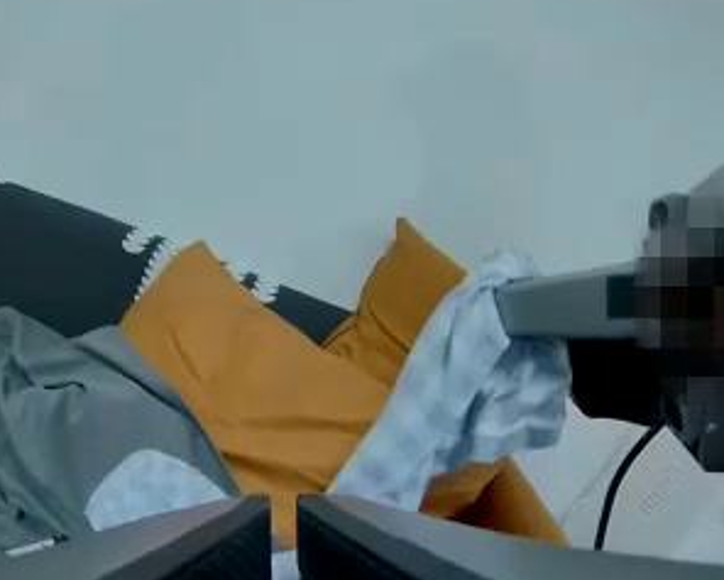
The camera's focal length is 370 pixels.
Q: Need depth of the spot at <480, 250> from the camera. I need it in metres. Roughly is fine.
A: 0.72m
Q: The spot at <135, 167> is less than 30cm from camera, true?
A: No
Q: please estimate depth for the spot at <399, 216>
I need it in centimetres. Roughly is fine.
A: 69cm
